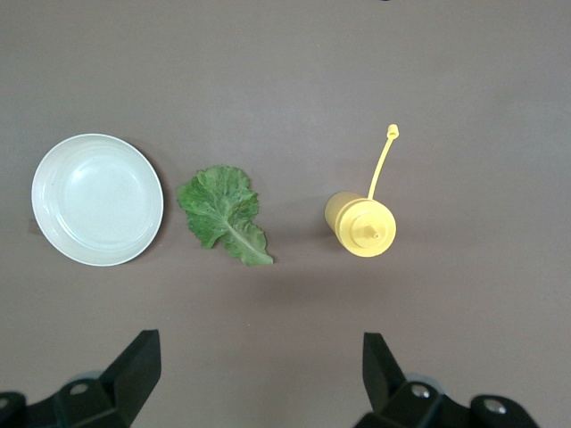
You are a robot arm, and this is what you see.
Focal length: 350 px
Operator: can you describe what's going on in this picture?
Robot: a white plate, a green leaf that looks like lettuce, and a yellow squeeze bottle sit in a row on a plain grayish surface. two black gripper parts reach in from the bottom edge, and nothing is being held.
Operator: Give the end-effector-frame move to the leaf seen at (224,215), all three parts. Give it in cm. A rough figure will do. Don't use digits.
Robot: Eight centimetres left, two centimetres up, thirty-six centimetres forward
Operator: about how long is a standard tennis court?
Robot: a standard tennis court is about 23.8 meters, or 78 feet, long.
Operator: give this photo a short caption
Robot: plate, leaf and yellow bottle in a row
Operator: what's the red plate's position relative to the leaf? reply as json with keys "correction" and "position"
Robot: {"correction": "the plate is white, not red", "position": "left of the leaf"}
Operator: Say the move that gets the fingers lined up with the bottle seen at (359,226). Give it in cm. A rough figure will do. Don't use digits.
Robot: Nine centimetres right, three centimetres up
